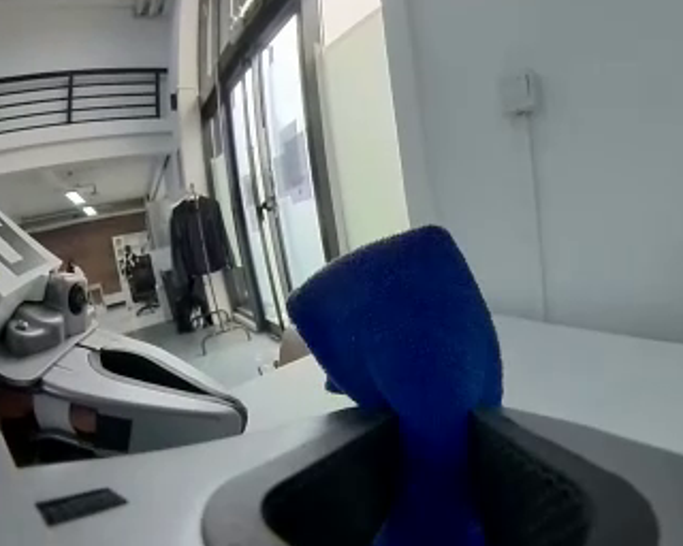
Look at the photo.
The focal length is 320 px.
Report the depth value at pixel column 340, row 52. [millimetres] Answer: ~1462 millimetres.
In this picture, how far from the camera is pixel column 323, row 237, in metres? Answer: ~1.745 metres.
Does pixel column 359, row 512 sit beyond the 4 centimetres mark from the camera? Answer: Yes.
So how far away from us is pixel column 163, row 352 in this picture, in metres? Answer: ~0.216 metres.
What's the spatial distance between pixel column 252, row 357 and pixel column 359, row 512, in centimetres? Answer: ~265.6 centimetres.
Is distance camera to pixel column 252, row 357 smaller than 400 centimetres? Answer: Yes.
